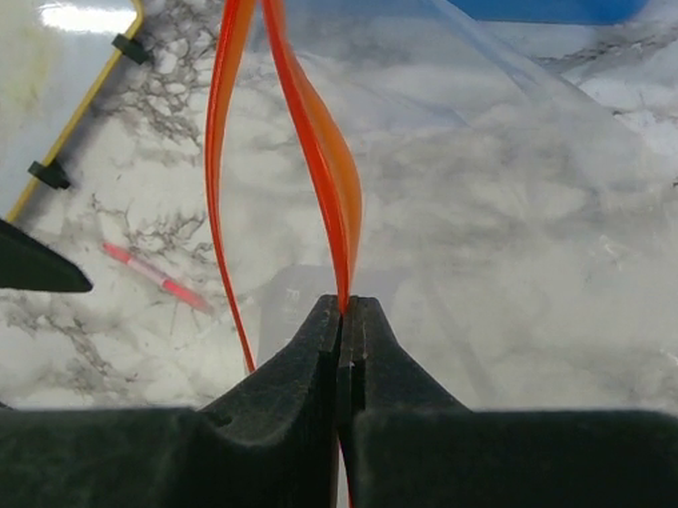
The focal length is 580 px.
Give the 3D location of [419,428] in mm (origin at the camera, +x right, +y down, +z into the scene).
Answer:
(5, 10, 33)

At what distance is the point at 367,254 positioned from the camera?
1.360 ft

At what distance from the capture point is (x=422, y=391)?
85mm

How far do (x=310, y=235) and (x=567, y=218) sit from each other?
18.7cm

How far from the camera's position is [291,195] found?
455 millimetres

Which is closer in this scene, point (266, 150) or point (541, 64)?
point (541, 64)

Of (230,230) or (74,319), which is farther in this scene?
(74,319)

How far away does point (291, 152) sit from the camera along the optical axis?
46.2 centimetres

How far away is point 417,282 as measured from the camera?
392 mm

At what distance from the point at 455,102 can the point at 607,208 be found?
128 millimetres

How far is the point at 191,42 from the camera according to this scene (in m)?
0.539

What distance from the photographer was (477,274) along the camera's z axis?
1.223 ft

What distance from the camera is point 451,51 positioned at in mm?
406

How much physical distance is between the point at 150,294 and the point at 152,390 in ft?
0.266

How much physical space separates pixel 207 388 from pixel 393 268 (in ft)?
0.595

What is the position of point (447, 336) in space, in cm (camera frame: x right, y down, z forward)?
(7.1, 5.4, 37.6)

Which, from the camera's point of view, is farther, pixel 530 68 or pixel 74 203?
pixel 74 203
